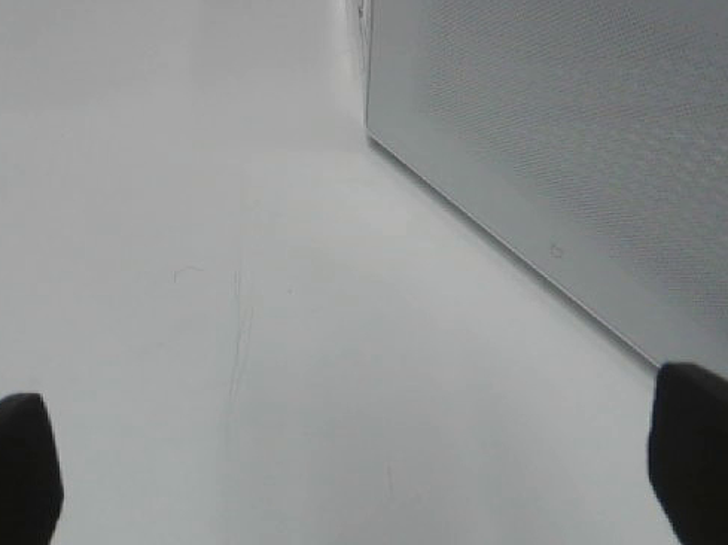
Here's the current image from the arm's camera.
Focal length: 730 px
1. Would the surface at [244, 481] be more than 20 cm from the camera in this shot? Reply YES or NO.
YES
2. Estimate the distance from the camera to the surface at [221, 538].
35.8 cm
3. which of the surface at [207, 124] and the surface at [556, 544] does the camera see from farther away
The surface at [207, 124]
